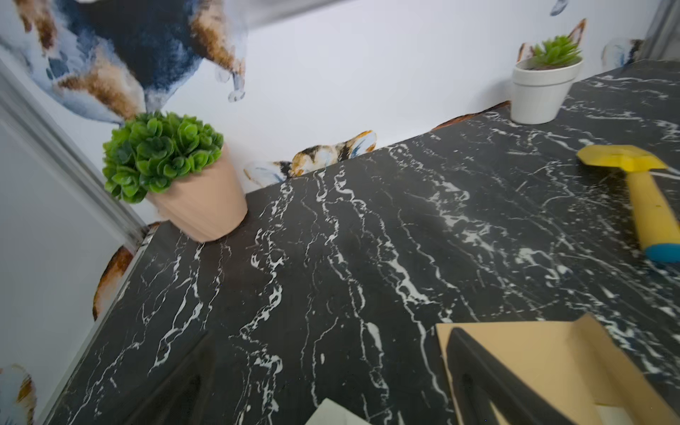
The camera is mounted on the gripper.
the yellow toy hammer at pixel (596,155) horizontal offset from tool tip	Right by 33.8 centimeters
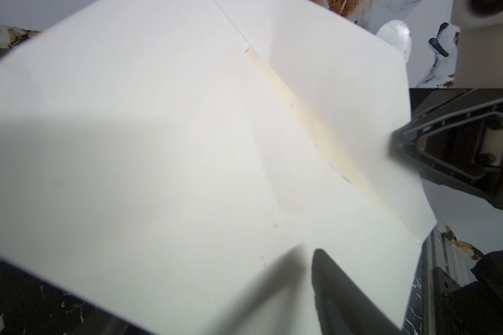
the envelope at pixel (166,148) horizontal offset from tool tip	Left by 2.3 centimeters
